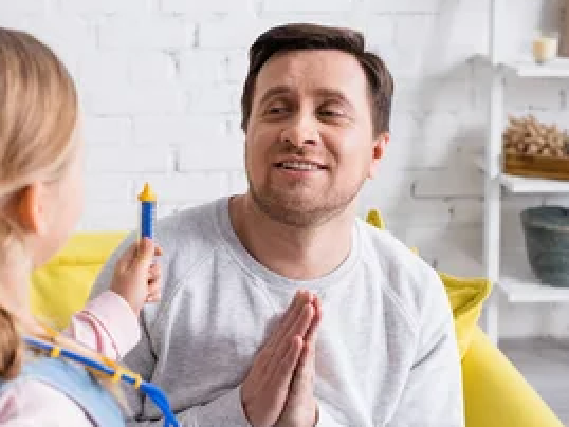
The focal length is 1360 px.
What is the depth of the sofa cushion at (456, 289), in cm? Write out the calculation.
Endpoints: (368, 210), (466, 350)
Actual size ≈ 25.6 cm
Apparent size = √((466 − 368)² + (350 − 210)²) = 171 px
Distance = focal length × actual size ÷ apparent size = 1360 × 25.6 ÷ 171 = 203.6 cm
